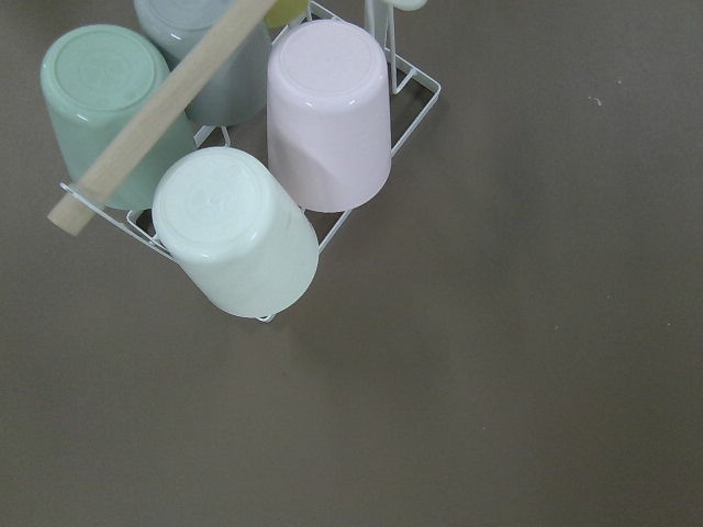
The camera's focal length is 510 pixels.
(1) Can you tell if the point at (25, 477) is more than 6 inches away from the camera?
Solution: yes
(2) is the point at (264, 360) nearer to camera compared to the wooden stick at (166, 103)
Solution: no
(3) Does the gap between the lens and the point at (90, 149) exceed 6.9 inches?
Solution: yes
